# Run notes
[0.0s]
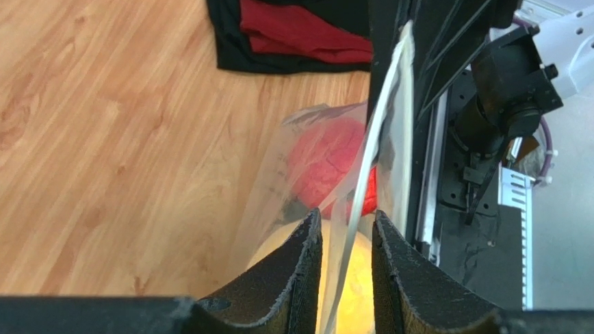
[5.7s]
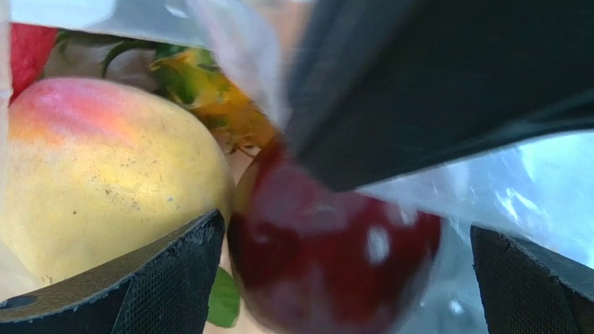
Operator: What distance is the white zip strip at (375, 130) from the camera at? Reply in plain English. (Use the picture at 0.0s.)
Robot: Estimated at 15.2 cm.
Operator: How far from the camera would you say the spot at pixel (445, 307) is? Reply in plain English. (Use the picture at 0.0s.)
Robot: I'd say 7.3 cm.
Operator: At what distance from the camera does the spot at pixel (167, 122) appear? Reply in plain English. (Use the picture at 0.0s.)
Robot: Around 45.9 cm.
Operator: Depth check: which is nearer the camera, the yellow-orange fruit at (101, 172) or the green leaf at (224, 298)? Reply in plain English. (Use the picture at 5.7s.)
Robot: the yellow-orange fruit
